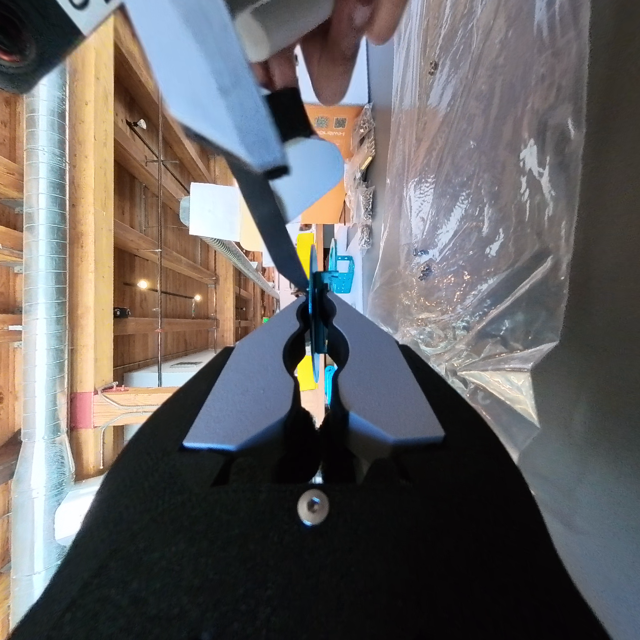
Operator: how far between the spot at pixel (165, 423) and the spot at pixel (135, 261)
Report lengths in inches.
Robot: 202.2in
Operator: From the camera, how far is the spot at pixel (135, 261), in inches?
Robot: 166.3in
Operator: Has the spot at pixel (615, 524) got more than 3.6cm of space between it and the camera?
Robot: yep
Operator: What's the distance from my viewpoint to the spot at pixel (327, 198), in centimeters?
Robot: 50.9cm
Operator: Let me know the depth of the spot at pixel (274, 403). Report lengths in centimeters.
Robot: 7.4cm
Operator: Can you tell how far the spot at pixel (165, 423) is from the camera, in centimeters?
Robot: 6.9cm
